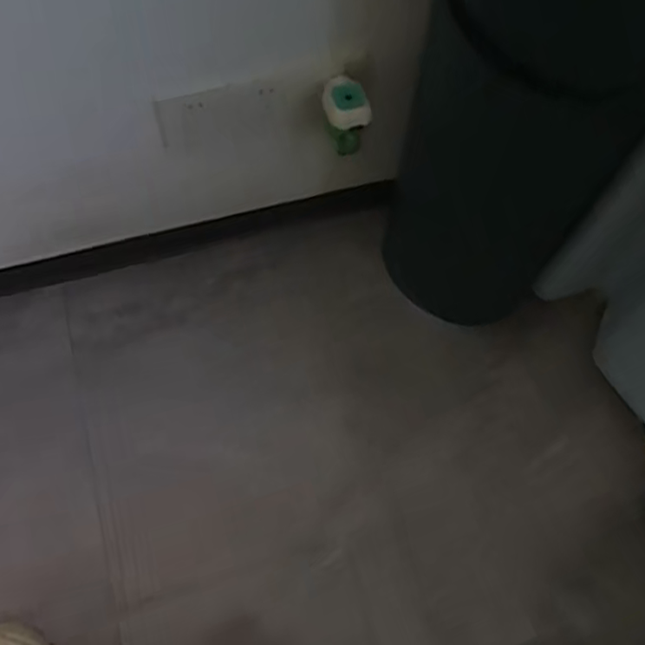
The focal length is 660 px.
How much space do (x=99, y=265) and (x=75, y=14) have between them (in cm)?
65.3

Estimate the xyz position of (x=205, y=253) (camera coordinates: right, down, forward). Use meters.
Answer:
(-0.169, -0.099, 0.946)

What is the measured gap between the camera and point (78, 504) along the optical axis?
83.9 cm

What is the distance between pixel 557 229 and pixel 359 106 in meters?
0.342

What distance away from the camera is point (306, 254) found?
95.4 centimetres

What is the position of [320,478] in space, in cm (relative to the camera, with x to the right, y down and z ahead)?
(-0.3, 20.9, 87.8)

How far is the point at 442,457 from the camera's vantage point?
902mm

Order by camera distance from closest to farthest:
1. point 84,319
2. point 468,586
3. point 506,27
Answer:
point 506,27 < point 468,586 < point 84,319

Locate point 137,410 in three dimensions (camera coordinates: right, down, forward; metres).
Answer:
(-0.243, 0.115, 0.862)

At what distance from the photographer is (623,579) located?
2.675 ft

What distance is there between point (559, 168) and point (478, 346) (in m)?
0.266

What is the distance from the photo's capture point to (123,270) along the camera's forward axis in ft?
3.097

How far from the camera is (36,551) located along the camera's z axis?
81.1 cm

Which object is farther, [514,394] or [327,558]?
[514,394]

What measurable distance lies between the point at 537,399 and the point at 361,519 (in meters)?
0.305

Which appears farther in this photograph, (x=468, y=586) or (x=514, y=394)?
(x=514, y=394)

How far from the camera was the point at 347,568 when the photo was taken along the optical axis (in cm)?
84.4

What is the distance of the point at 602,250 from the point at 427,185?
0.248m

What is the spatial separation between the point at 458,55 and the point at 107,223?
0.496 meters

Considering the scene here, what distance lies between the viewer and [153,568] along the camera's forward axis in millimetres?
827

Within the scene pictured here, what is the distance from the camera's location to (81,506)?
2.751 feet

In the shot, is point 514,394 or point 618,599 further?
point 514,394

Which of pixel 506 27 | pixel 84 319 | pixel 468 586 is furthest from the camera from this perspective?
pixel 84 319
